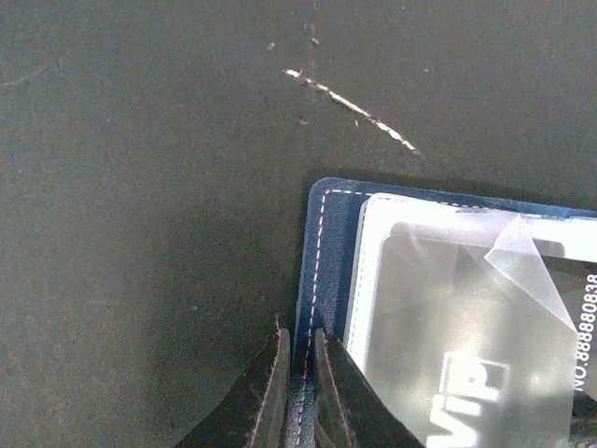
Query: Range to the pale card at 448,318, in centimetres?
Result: Somewhere near 10.0 centimetres.
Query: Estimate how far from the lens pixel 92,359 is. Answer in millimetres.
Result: The camera is 89 millimetres from pixel 92,359.
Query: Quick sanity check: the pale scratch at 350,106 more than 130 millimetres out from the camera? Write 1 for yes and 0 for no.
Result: 0
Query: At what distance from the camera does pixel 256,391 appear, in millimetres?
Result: About 62 millimetres from the camera.
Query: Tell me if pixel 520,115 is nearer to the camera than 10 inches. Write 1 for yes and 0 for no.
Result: 1
